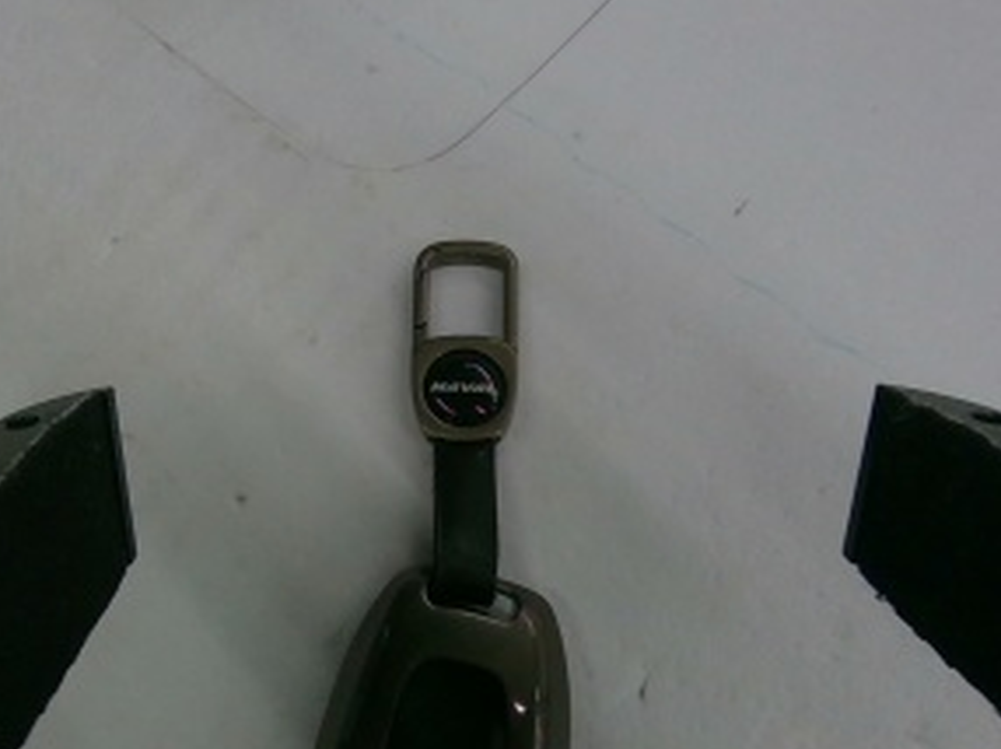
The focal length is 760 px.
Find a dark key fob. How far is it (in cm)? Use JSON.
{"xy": [449, 708], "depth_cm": 12.0}
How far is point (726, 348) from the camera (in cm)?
15.0
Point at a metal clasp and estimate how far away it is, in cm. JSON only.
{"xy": [467, 292], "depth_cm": 15.6}
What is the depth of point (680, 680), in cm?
13.4
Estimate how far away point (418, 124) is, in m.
0.168
